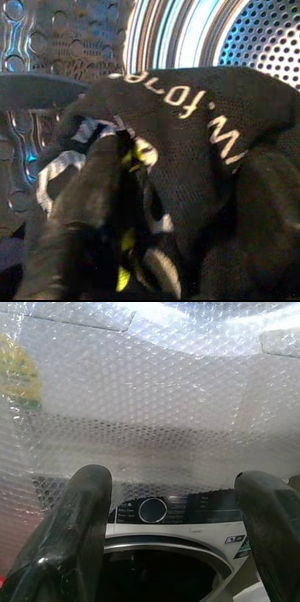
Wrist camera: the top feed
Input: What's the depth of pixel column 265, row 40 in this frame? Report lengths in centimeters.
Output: The camera is 42.8 cm from pixel column 265, row 40.
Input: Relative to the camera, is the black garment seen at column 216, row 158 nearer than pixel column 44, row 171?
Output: Yes.
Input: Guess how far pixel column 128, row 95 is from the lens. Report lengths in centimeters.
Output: Estimated at 8.5 cm.
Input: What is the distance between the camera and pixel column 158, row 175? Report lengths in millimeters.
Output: Close to 75 mm.
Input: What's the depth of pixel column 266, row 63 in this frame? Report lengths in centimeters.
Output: The camera is 43.2 cm from pixel column 266, row 63.
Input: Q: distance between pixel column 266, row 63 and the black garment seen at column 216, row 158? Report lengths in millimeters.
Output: I'd say 413 mm.
